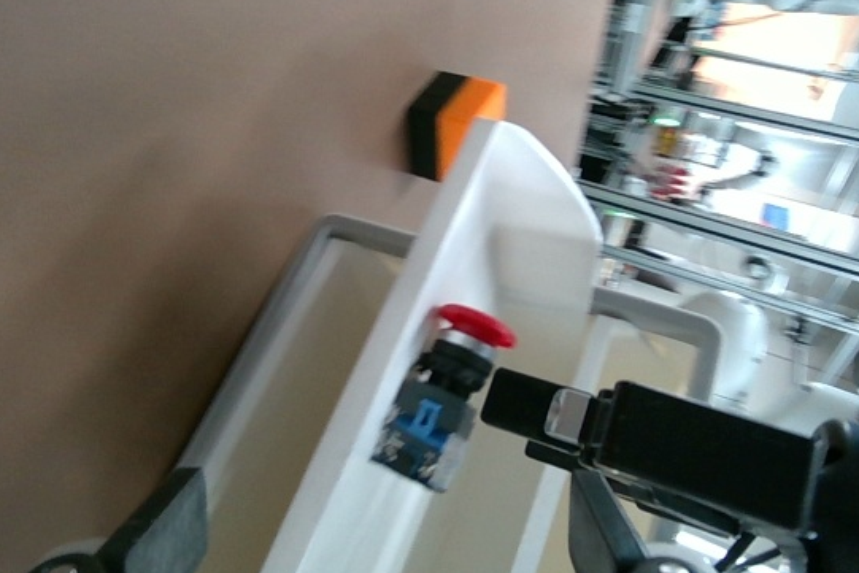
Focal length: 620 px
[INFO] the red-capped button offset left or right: 2.8 centimetres to the right
